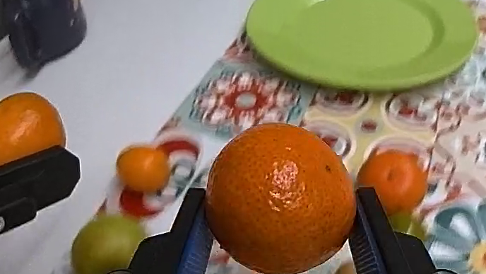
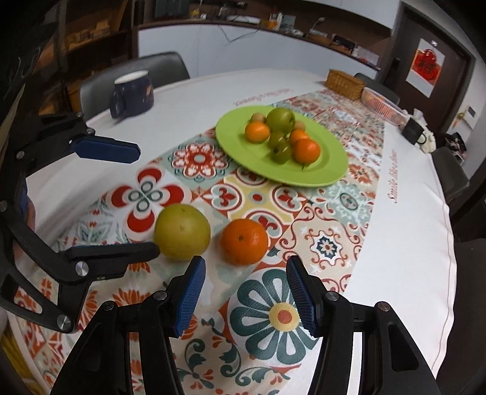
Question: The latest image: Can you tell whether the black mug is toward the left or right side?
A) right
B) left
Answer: B)

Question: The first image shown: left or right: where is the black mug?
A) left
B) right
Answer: A)

